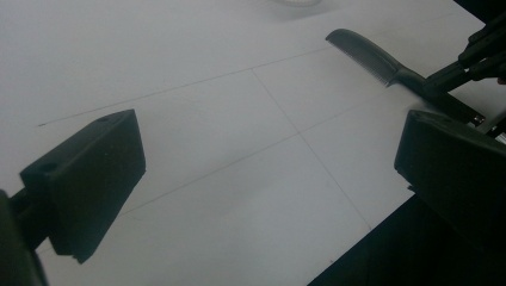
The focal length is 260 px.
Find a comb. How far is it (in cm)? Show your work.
Pixel: (389, 70)
Opposite edges: (332, 33), (467, 122)
Span in the image = √((467 − 332)² + (122 − 33)²) = 162 px
Physical span ≈ 20.7 cm
Distance = focal length × physical span / span in the image = 260 × 20.7 / 162 = 33.2 cm
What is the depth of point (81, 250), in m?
0.061
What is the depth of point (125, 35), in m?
0.267
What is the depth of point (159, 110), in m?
0.230
